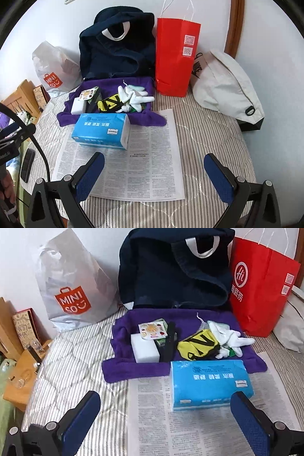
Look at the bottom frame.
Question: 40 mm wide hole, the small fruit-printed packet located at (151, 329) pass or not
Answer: No

